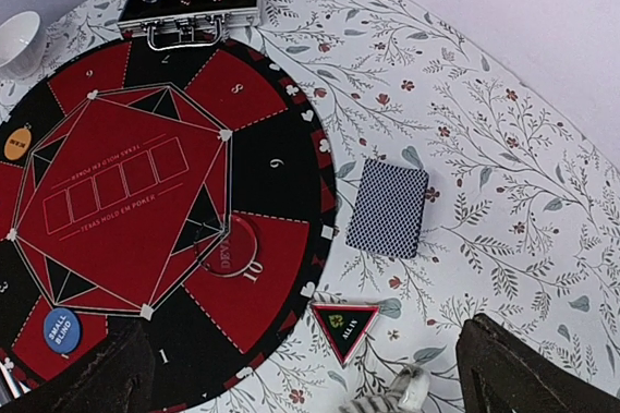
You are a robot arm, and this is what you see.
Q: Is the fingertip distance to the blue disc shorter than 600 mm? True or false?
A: True.
